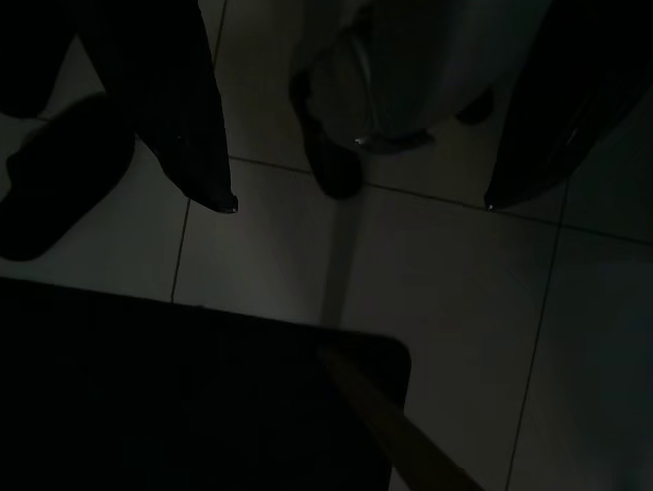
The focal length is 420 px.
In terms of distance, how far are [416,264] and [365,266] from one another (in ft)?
0.260

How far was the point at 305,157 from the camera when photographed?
622mm

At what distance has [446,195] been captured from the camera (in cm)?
64.3

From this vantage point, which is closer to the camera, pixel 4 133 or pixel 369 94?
pixel 369 94

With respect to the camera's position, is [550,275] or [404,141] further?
[550,275]

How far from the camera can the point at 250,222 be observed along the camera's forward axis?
62.3 cm

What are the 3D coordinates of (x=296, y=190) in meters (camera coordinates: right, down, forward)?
(-0.045, -0.082, 0.624)

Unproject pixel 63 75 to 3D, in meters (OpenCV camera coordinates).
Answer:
(-0.370, -0.239, 0.590)

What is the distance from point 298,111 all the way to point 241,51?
0.390 ft

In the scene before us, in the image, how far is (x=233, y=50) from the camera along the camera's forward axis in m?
0.604

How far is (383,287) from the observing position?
25.36 inches

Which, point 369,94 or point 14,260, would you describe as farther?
point 14,260

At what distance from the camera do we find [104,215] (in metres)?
0.606

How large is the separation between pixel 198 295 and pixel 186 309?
2.6 centimetres

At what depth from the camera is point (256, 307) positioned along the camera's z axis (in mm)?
629

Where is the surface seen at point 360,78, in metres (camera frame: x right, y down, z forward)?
(0.023, -0.118, 0.298)

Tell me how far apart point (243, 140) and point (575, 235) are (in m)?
0.540

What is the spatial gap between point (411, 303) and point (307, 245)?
0.183 metres

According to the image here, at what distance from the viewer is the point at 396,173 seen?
634 mm

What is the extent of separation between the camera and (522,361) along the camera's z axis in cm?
68.0

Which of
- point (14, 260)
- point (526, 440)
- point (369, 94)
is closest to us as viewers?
point (369, 94)

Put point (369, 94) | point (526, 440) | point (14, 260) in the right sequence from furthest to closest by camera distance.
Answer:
1. point (526, 440)
2. point (14, 260)
3. point (369, 94)

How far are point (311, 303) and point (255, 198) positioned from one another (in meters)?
0.176
